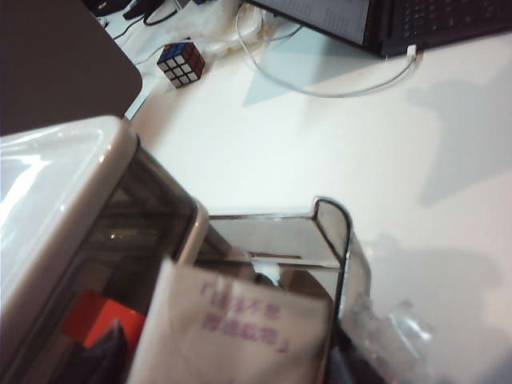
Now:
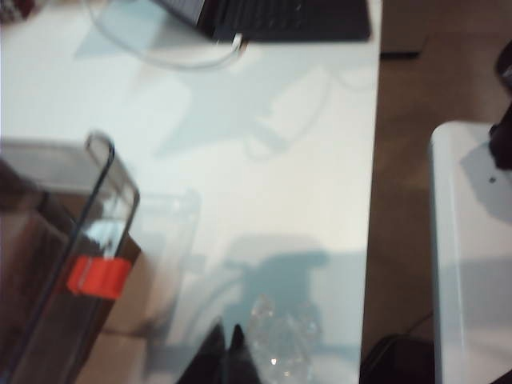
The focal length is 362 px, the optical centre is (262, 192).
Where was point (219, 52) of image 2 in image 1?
[391, 69]
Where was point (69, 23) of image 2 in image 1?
[235, 74]
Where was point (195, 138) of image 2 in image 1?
[379, 171]
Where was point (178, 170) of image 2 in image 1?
[364, 209]
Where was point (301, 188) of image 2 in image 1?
out of view
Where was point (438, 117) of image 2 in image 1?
out of view
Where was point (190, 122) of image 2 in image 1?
[369, 152]
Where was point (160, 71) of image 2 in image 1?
[327, 103]
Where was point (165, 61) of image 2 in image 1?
[331, 91]
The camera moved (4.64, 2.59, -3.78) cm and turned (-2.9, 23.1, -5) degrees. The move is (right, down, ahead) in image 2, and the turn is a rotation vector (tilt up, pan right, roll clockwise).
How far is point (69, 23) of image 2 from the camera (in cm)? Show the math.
Same point in image 1: (235, 74)
Lens distortion: small
Without the rotation = (235, 74) rotated by (2.9, -23.1, 5) degrees = (86, 29)
Parallax in x = 86 - 69 = 17 px
Pixels from centre = 86 - 262 = -176 px
Depth = (focal length * move right - pixels from centre * move ahead) / parallax = (362 * 4.64 - (-176) * (-3.78)) / 17 = (1679.68 - 665.28) / 17 = 1014.4 / 17 = 59.7 cm
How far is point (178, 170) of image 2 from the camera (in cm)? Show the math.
Same point in image 1: (364, 209)
Lens distortion: small
Without the rotation = (364, 209) rotated by (2.9, -23.1, 5) degrees = (214, 192)
Parallax in x = 214 - 178 = 36 px
Pixels from centre = 214 - 262 = -48 px
Depth = (focal length * move right - pixels from centre * move ahead) / parallax = (362 * 4.64 - (-48) * (-3.78)) / 36 = (1679.68 - 181.44) / 36 = 1498.24 / 36 = 41.6 cm
